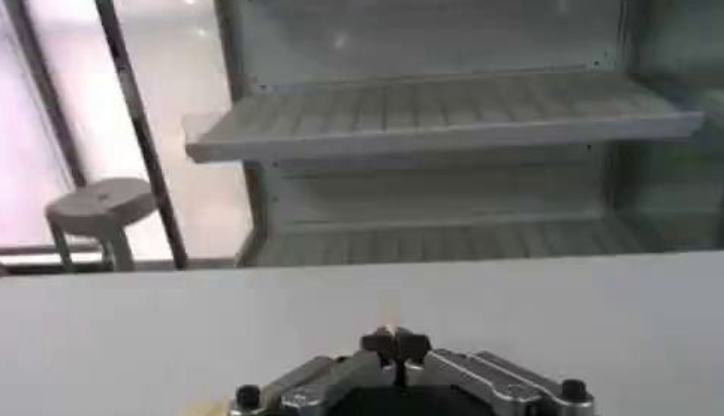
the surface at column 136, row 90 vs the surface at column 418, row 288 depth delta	18 inches
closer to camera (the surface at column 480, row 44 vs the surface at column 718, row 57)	the surface at column 718, row 57
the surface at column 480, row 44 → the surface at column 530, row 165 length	12 inches
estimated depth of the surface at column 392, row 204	51 inches
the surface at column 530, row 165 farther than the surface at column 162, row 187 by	14 inches
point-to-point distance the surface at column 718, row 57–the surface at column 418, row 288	30 inches
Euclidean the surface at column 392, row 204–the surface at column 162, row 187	24 inches
